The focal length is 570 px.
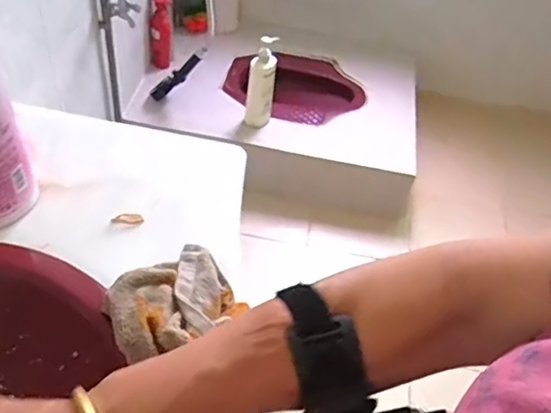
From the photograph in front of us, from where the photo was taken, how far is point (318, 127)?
180.9cm

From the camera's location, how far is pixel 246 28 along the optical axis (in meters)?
2.198

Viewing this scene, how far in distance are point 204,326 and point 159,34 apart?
149.8 centimetres

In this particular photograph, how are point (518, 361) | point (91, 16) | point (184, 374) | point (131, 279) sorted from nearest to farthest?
point (518, 361) < point (184, 374) < point (131, 279) < point (91, 16)

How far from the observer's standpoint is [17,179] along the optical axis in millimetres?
598

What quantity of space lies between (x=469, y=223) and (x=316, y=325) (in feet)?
5.268

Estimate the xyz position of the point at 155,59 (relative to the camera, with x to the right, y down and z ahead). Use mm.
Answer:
(-399, -490, 1884)

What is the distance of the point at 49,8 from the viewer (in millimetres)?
1175

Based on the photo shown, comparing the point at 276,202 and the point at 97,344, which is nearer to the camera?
the point at 97,344

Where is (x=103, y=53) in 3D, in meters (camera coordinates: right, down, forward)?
(-0.438, -0.389, 1.438)

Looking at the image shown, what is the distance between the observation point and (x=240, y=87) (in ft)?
6.199

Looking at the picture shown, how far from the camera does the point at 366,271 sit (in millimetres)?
330

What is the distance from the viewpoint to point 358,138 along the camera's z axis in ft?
5.856

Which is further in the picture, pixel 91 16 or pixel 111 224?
pixel 91 16

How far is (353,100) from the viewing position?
1.893 metres

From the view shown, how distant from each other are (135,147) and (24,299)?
24.9 cm

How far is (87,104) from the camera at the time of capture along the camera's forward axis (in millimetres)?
1414

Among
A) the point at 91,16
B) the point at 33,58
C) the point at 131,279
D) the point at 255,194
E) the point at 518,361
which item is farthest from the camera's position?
the point at 255,194

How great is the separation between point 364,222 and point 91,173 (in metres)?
1.251

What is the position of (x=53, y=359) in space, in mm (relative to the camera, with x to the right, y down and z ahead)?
(-223, 154, 568)

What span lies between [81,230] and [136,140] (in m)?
0.163

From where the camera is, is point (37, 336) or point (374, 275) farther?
point (37, 336)

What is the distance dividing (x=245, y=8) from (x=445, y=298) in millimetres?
2000
